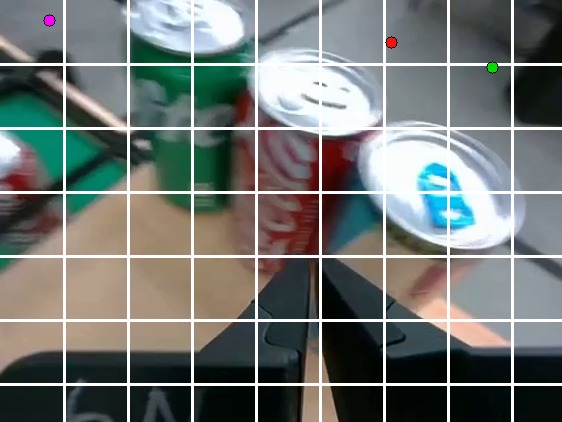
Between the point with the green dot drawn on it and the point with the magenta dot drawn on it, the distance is 248 cm.
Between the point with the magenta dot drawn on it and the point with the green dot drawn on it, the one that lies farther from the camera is the point with the green dot drawn on it.
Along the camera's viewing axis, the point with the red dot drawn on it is 225 cm out.
